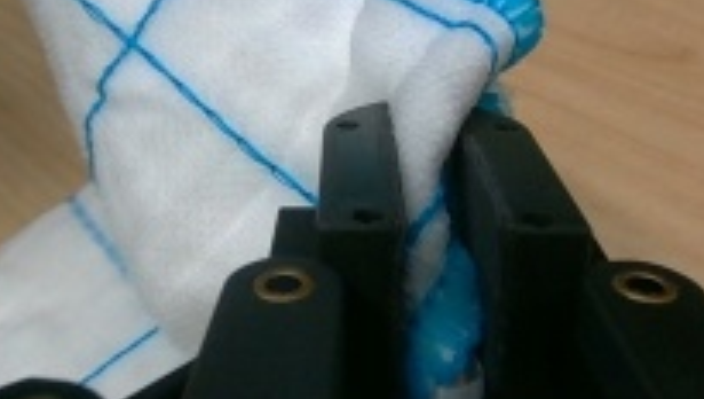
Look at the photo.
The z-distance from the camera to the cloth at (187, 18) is 12.7 cm.
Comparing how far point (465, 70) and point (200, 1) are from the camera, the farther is point (200, 1).
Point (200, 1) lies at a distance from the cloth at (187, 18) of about 0.6 cm.
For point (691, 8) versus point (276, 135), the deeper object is point (691, 8).
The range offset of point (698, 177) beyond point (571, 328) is 12.0 cm.
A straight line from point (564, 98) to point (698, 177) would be 4.2 cm long.
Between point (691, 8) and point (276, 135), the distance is 18.1 cm.
